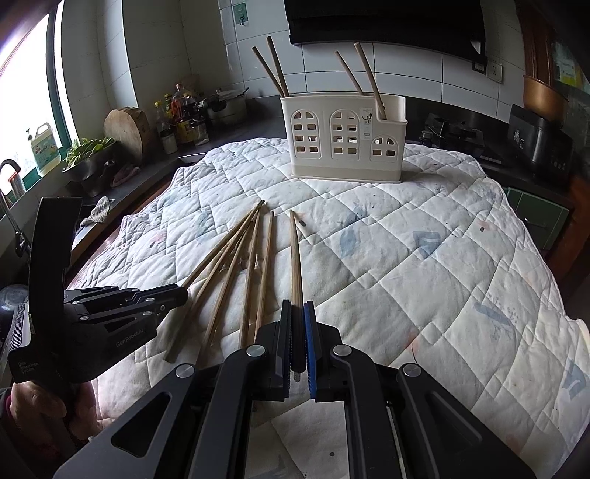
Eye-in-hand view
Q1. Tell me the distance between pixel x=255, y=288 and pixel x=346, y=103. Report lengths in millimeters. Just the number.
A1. 277

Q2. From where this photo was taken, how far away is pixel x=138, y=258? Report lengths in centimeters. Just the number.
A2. 27.7

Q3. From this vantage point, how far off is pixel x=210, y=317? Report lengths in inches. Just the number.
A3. 7.7

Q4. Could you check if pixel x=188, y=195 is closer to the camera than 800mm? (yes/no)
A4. yes

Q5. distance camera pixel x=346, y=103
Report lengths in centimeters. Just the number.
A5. 27.0

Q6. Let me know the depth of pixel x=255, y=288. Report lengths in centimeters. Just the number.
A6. 21.7

